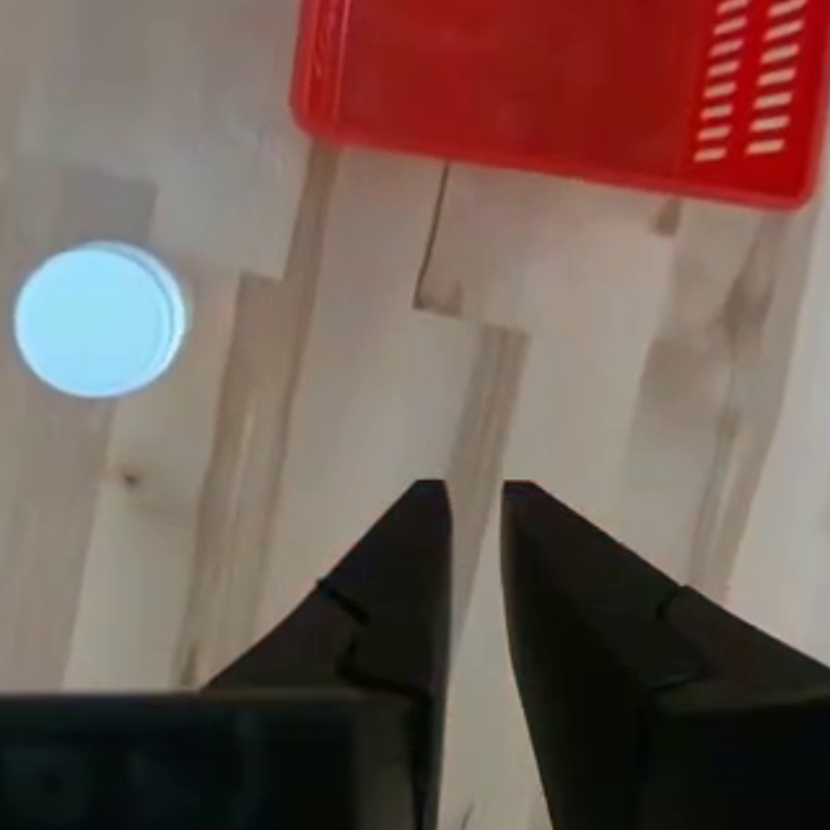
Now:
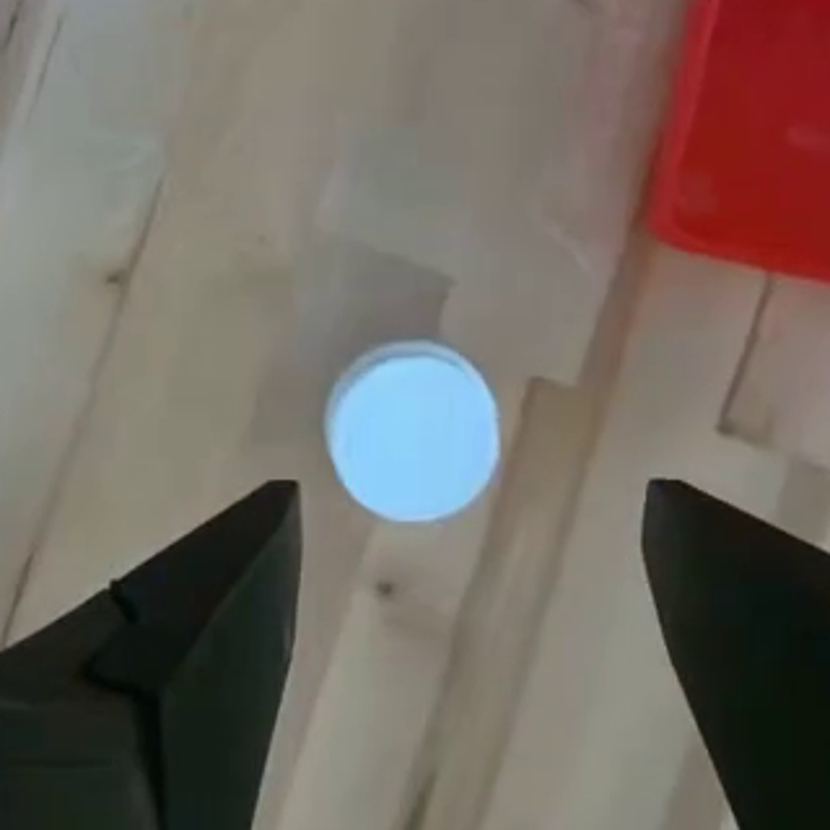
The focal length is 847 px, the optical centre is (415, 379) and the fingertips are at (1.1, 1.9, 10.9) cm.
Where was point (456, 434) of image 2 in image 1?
[126, 318]
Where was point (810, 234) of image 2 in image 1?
[473, 123]
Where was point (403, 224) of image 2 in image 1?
[103, 139]
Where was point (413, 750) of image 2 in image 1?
[177, 623]
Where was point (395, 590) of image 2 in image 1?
[141, 479]
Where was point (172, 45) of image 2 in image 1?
out of view
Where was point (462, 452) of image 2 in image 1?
[135, 334]
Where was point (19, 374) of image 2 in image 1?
out of view
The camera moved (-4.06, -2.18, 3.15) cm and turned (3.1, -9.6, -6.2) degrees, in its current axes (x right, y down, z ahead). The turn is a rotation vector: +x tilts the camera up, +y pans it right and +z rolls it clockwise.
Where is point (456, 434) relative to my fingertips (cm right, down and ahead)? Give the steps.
Same point in image 1: (126, 318)
Lens distortion: small
With the camera's turn undone = (126, 318) rotated by (-3.1, 9.6, 6.2) degrees = (283, 343)
Parallax in x = 283 - 456 = -173 px
Pixels from centre = 283 - 415 = -132 px
Depth = (focal length · move right - pixels from centre · move ahead) / parallax = (847 · (-4.06) - (-132) · 3.15) / (-173) = (-3438.82 - (-415.8)) / (-173) = -3023.02 / (-173) = 17.5 cm
Right of the camera = (x - centre x) · depth / focal length = (456 - 415) · 17.5 / 847 = 0.8 cm
Down from the camera = (y - centre y) · depth / focal length = (434 - 379) · 17.5 / 847 = 1.1 cm
Offset = (right, down, depth) - fingertips = (0.8, 1.1, 17.5) - (1.1, 1.9, 10.9) = (-0.3, -0.8, 6.6) cm
Is that point where the fingertips would close? no
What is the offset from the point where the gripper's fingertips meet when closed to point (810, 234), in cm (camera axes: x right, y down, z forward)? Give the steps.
Same point in image 1: (473, 123)
Lens distortion: small
With the camera's turn undone = (473, 123) rotated by (-3.1, 9.6, 6.2) degrees = (642, 181)
Parallax in x = 642 - 810 = -168 px
Pixels from centre = 642 - 415 = 227 px
Depth = (focal length · move right - pixels from centre · move ahead) / parallax = (847 · (-4.06) - 227 · 3.15) / (-168) = (-3438.82 - 715.05) / (-168) = -4153.87 / (-168) = 24.7 cm
Right of the camera = (x - centre x) · depth / focal length = (810 - 415) · 24.7 / 847 = 11.5 cm
Down from the camera = (y - centre y) · depth / focal length = (234 - 379) · 24.7 / 847 = -4.2 cm
Offset = (right, down, depth) - fingertips = (11.5, -4.2, 24.7) - (1.1, 1.9, 10.9) = (10.4, -6.1, 13.8) cm
Is that point where the fingertips would close? no
